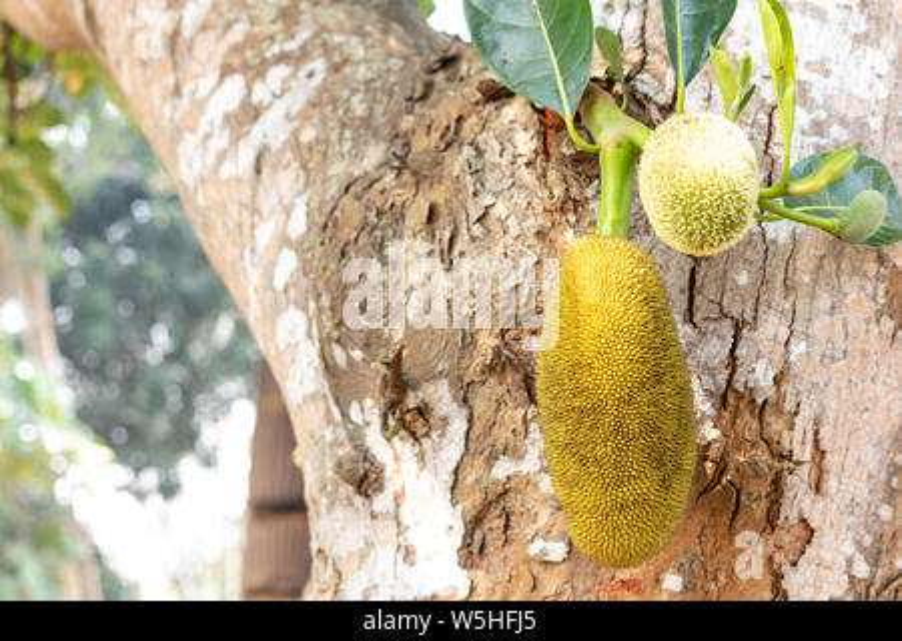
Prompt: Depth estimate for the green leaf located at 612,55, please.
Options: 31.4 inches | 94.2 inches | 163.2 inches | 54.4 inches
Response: 31.4 inches

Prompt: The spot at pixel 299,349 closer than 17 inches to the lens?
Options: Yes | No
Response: No

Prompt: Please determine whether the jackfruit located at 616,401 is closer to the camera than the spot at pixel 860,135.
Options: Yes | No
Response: Yes

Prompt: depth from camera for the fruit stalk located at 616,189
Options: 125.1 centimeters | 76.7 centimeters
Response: 76.7 centimeters

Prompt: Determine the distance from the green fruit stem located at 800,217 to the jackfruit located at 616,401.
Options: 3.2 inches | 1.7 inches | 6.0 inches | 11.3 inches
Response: 6.0 inches

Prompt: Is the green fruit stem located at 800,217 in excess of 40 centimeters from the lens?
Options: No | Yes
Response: Yes

